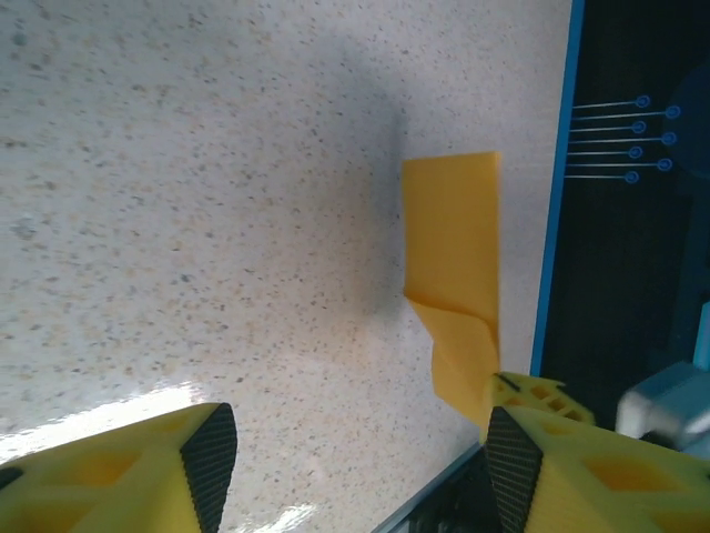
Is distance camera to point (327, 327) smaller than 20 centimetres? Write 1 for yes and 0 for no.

0

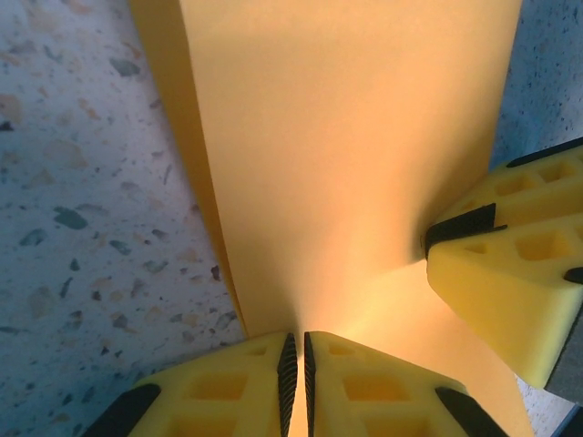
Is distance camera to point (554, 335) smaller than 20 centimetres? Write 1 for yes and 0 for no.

1

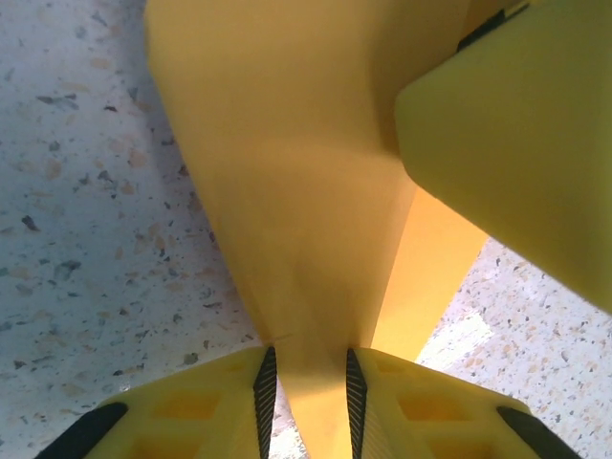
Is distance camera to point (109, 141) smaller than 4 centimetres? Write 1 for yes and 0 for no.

0

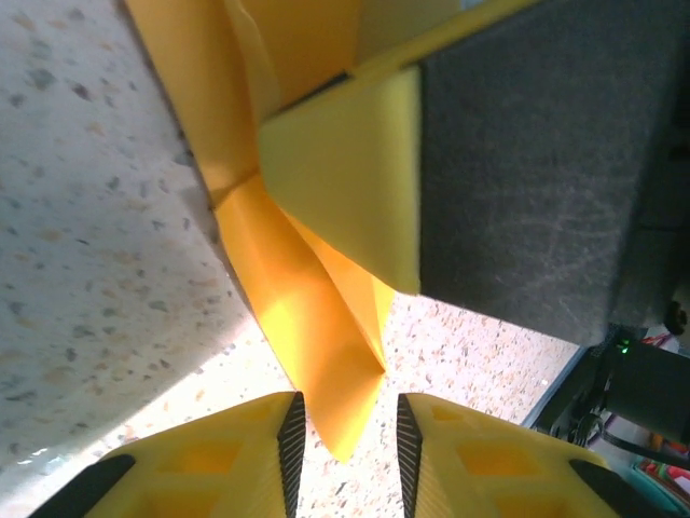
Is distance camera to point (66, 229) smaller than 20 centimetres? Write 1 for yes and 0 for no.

1

